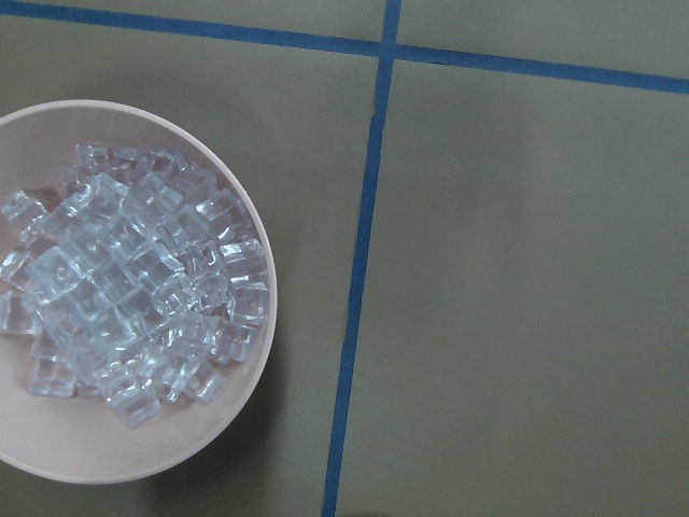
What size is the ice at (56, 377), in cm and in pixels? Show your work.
True size ≈ 2.5 cm
Opposite edges: (33, 375), (75, 379)
Size in the image = √((75 - 33)² + (379 - 375)²) = 42 px
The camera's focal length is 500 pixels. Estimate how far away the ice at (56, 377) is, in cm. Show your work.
Depth = focal length · true size / size in the image = 500 · 2.5 / 42 = 29.8 cm
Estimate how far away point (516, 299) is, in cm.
35.4
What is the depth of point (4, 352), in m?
0.31
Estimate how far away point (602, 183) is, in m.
0.35
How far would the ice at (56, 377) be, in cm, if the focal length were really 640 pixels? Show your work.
Depth = focal length · true size / size in the image = 640 · 2.5 / 42 = 38.1 cm
